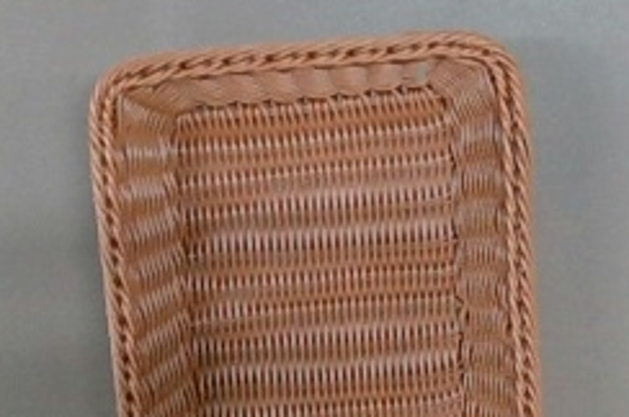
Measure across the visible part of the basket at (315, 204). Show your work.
True size ≈ 24.0 cm
Edge pixels: (115, 347), (534, 312)
Size in pixels = √((534 - 115)² + (347 - 312)²) = 420 px
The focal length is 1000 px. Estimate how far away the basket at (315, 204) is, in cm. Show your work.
Depth = focal length · true size / size in pixels = 1000 · 24.0 / 420 = 57.1 cm
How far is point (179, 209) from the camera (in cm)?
61.2
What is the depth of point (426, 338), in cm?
62.7
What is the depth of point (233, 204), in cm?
61.3
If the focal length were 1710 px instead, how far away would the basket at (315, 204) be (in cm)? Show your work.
Depth = focal length · true size / size in pixels = 1710 · 24.0 / 420 = 97.7 cm
